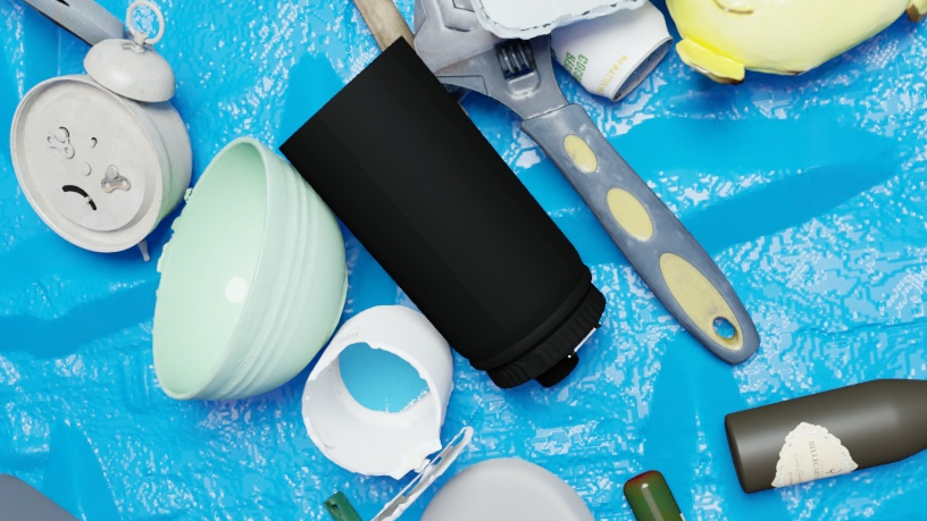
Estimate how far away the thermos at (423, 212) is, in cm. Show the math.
Edges: (338, 92), (574, 365)
Real span across the view ≈ 19.5 cm
Span in pixels = √((574 - 338)² + (365 - 92)²) = 361 px
Focal length ≈ 1040 px
Distance = focal length · real span / span in pixels = 1040 · 19.5 / 361 = 56.2 cm
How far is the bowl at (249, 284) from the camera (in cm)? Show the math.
Edges: (249, 137), (249, 397)
Real span across the view ≈ 14.9 cm
Span in pixels = 397 - 137 = 260 px
Distance = focal length · real span / span in pixels = 1040 · 14.9 / 260 = 59.6 cm
